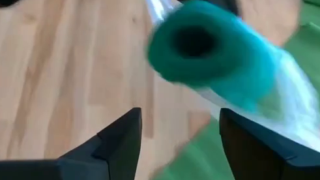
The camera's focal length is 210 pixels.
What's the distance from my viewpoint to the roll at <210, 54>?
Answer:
roughly 9 cm
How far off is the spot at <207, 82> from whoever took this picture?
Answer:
roughly 10 cm
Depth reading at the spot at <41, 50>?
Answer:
roughly 30 cm
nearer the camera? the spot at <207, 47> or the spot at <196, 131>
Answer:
the spot at <207, 47>
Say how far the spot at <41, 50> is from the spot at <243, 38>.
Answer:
roughly 30 cm
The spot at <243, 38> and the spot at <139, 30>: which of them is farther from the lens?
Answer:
the spot at <139, 30>
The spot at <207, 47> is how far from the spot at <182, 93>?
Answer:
roughly 19 cm
